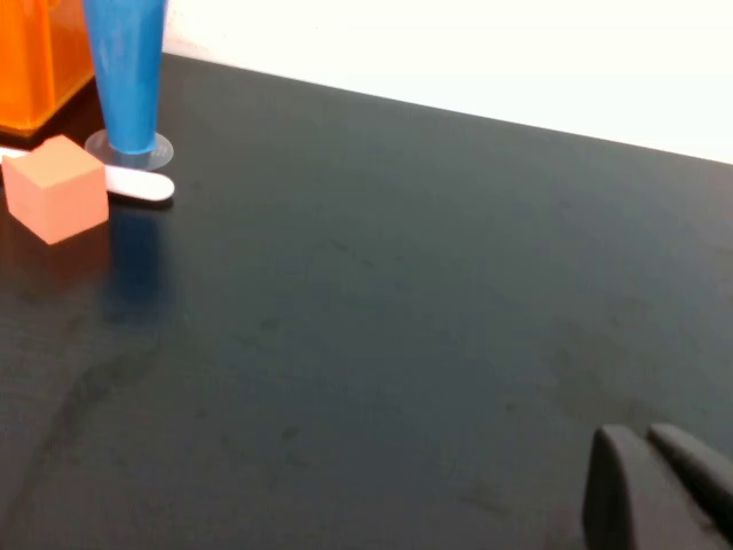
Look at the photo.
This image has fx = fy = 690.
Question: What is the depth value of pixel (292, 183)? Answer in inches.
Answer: 13.1

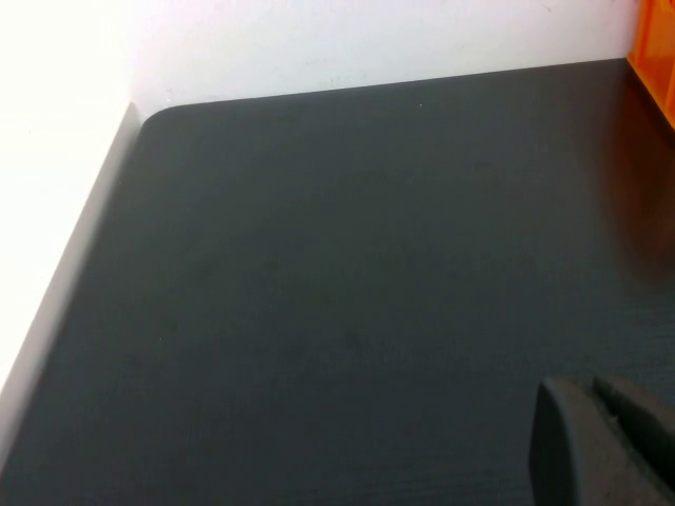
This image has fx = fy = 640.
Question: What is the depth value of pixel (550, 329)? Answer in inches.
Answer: 13.3

